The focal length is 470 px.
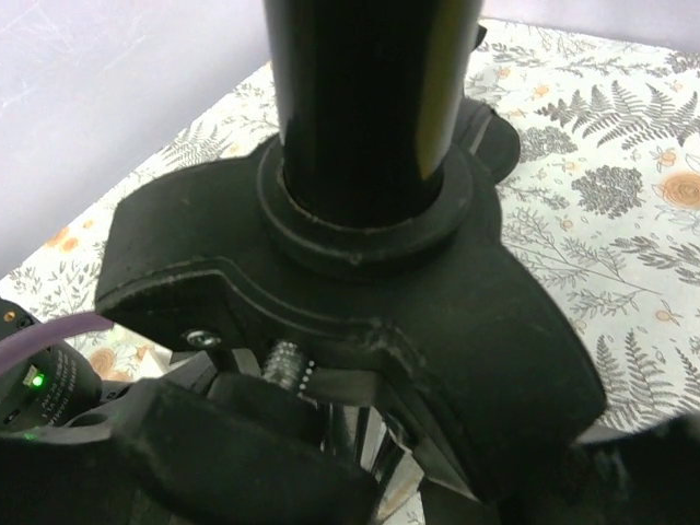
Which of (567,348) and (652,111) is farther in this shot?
(652,111)

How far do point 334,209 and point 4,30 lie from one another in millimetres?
673

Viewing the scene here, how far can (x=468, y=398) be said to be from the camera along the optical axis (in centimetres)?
6.2

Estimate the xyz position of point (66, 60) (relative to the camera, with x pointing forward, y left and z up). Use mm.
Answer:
(598, 369, 262)

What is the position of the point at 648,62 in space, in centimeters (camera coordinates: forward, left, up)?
(51.2, -31.6, 21.2)

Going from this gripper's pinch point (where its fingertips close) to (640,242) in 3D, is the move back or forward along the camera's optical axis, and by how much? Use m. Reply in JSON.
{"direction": "forward", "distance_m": 0.245}

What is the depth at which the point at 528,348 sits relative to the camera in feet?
0.212

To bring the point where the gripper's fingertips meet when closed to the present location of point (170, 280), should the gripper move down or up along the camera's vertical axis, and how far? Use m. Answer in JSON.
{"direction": "up", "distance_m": 0.017}

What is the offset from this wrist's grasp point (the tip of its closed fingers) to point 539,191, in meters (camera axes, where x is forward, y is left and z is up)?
(0.303, -0.185, 0.086)

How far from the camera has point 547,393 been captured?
0.062 m

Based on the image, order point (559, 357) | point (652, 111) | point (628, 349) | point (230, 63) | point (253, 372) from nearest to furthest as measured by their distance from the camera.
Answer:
1. point (559, 357)
2. point (253, 372)
3. point (628, 349)
4. point (652, 111)
5. point (230, 63)

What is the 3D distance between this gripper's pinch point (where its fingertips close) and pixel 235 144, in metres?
0.540

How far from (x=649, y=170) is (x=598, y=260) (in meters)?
0.111

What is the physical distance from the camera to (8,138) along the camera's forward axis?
0.588m

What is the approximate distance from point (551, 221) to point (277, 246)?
1.323ft

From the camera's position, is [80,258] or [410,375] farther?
[80,258]

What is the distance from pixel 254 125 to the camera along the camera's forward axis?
65.2 cm

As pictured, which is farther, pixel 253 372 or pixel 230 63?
pixel 230 63

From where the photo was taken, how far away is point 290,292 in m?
0.071

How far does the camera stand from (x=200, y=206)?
0.270 ft

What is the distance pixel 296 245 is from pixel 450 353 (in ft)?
0.090

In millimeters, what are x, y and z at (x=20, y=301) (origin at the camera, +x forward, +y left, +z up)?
(571, 413, -49)

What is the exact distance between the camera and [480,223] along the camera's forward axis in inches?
3.02

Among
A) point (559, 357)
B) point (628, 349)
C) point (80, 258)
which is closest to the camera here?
point (559, 357)

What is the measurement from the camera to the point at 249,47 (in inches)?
30.53

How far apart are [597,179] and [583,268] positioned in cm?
10.1

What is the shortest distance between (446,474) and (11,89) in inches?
27.85
